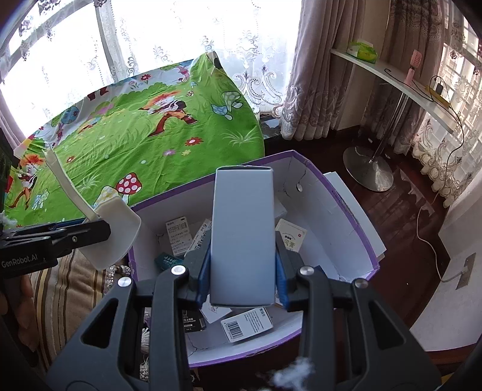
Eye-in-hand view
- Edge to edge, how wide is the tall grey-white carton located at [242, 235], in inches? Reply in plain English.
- 1.4 in or so.
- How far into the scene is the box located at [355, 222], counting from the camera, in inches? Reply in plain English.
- Looks like 8.8 in.
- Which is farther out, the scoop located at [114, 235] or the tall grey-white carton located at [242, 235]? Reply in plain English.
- That would be the scoop.
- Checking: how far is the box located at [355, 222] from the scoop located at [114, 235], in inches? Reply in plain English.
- About 11.3 in apart.
